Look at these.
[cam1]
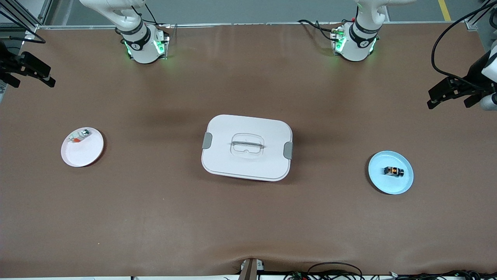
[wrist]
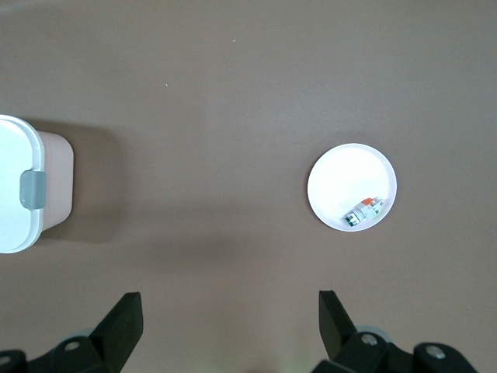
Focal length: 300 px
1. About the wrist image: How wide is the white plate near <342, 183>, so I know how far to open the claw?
186 mm
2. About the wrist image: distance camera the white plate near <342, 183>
635 mm
